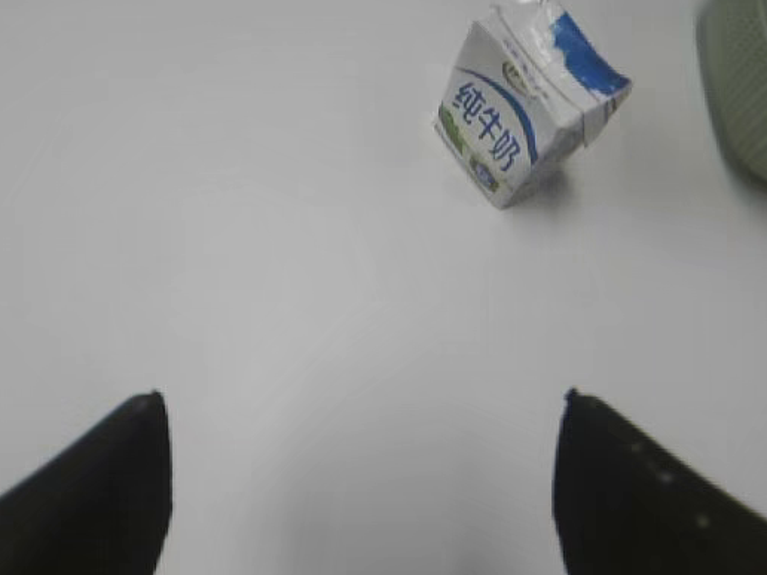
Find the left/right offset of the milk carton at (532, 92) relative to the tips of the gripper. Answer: Right 73 millimetres
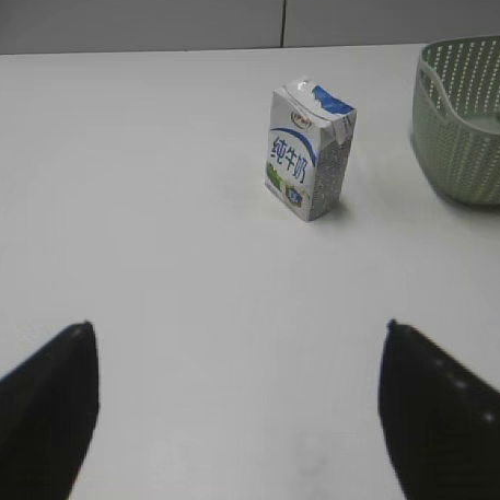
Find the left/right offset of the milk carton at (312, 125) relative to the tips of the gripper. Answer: Right 61 millimetres
